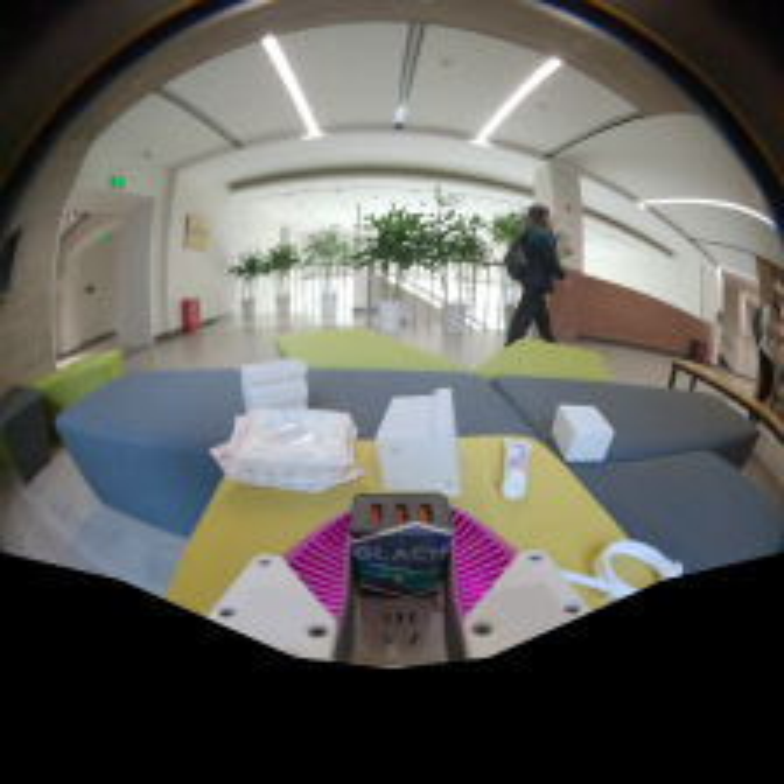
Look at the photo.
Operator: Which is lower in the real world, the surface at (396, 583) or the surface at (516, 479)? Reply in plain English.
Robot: The one that's lower is the surface at (516, 479).
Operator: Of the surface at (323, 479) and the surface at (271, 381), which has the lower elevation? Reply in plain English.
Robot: The one that's lower is the surface at (323, 479).
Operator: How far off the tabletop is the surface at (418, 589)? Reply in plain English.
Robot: Measured up from the tabletop, the surface at (418, 589) is at 2.5 inches.
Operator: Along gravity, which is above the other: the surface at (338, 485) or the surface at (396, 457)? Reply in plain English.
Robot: Of the surface at (338, 485) and the surface at (396, 457), the surface at (396, 457) is higher.
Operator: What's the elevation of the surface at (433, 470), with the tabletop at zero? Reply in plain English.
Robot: Relative to the tabletop, the height of the surface at (433, 470) is 1.4 inches.
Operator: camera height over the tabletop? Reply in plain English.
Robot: The lens's height over the tabletop is 8.1 inches.
